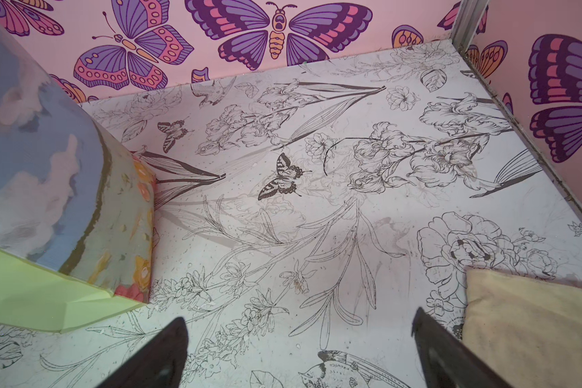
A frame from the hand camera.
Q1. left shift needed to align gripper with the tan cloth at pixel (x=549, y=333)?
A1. No

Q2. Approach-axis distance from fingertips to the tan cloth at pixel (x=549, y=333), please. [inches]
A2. 3.2

